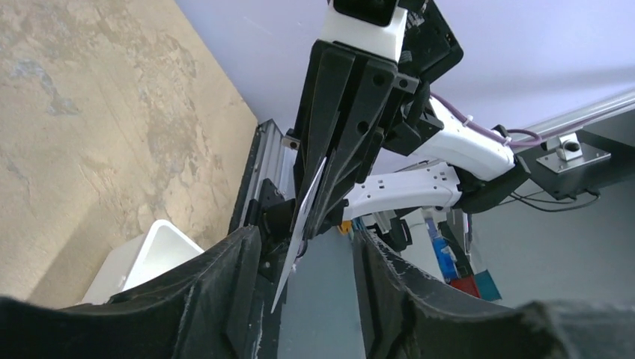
Please compare the spot at (108,23) and the spot at (521,57) and say which is nearer to the camera. Answer in JSON. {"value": "spot at (108,23)"}
For this image, determine the depth of the spot at (157,213). Report lengths in mm. Answer in JSON. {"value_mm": 366}
Where along the depth axis is the spot at (204,138), counting from the camera, in mm? Answer in JSON. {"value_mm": 504}
